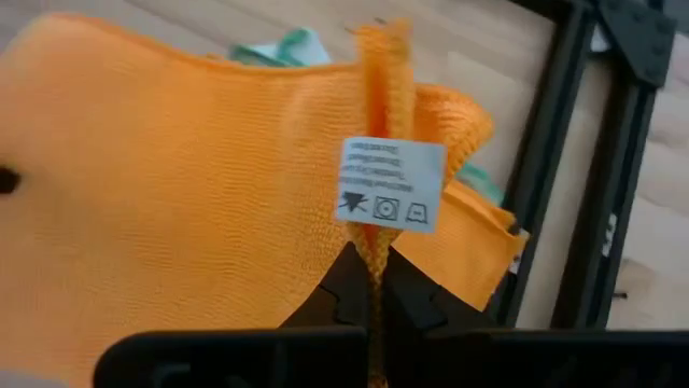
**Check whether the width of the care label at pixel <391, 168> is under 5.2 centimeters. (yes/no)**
Yes

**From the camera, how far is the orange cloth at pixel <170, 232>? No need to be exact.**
Roughly 17 centimeters from the viewpoint.

